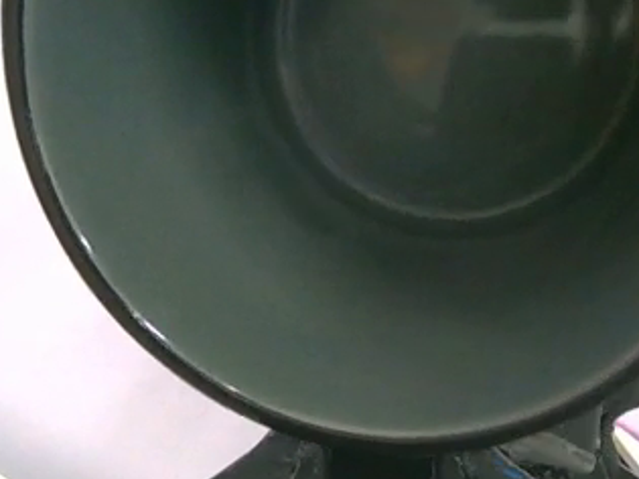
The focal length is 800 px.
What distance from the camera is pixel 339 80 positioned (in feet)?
0.455

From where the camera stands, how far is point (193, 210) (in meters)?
0.115

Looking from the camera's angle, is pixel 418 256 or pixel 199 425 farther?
pixel 199 425

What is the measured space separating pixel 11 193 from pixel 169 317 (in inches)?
23.40

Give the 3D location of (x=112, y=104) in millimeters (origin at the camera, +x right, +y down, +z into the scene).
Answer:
(-26, -17, 107)

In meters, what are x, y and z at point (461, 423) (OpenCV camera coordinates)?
(0.017, 0.022, 0.091)

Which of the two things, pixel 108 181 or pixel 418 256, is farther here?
pixel 418 256

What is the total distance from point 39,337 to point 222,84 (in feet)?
1.960

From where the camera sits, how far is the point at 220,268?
0.111 meters

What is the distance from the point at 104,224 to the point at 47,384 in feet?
2.081

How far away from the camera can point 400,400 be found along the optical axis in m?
0.098

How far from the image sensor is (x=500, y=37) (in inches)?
5.17

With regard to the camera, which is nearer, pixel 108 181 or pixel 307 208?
pixel 108 181

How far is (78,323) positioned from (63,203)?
23.97 inches

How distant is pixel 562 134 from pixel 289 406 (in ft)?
0.221

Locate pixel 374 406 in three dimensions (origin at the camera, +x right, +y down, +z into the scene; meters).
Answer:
(0.007, 0.021, 0.097)

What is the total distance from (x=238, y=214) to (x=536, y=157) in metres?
0.050

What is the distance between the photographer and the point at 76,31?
101 mm

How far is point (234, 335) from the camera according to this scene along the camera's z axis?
0.103m

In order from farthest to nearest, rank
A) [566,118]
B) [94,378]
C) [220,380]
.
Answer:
[94,378], [566,118], [220,380]

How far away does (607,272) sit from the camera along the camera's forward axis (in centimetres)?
10.5

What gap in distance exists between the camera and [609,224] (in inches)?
4.42

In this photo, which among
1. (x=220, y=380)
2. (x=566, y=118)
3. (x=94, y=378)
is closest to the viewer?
(x=220, y=380)
